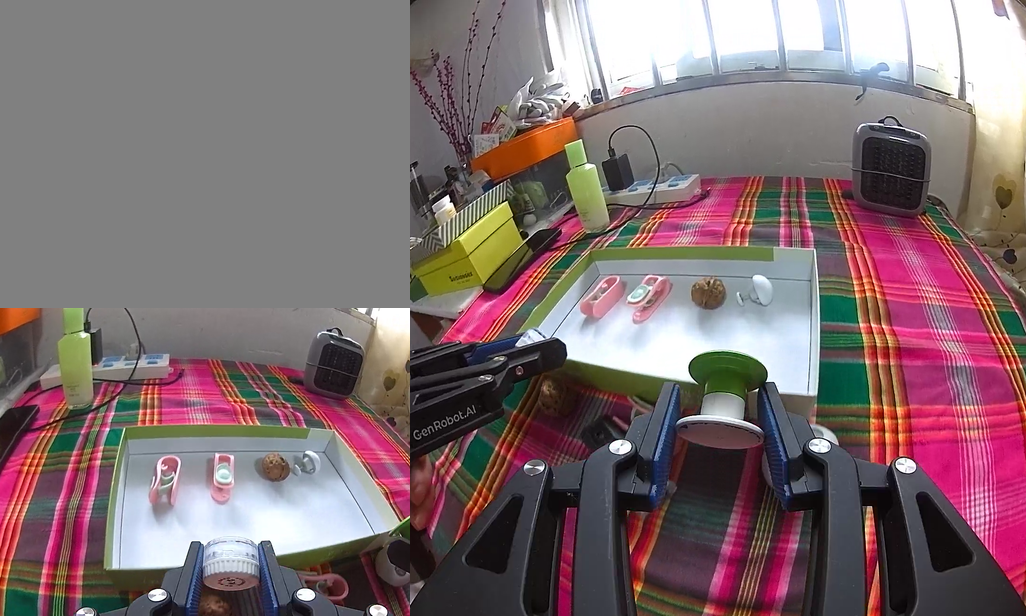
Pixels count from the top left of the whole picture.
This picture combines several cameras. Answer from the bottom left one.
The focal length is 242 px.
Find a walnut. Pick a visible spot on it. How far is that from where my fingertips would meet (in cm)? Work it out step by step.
Where the fingertips would meet: pixel (229, 549), depth ≈ 13.1 cm
Walnut: pixel (275, 466), depth ≈ 22.8 cm
Forward = object depth - fingertip depth = 22.8 - 13.1 = 9.7 cm
Right of the fingertips ≈ 4.4 cm
Down from the fingertips ≈ -5.4 cm
Straight-line distance = √(forward² + right² + down²) = √(9.7² + 4.4² + (-5.4)²) = 11.9 cm
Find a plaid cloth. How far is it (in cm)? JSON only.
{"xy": [34, 554], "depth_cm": 14.5}
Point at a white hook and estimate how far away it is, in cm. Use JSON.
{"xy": [307, 462], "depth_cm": 25.0}
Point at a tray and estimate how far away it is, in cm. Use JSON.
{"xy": [115, 503], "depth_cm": 16.5}
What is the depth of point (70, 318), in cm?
20.2
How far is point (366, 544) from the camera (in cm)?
17.8
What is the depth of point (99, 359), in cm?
35.5
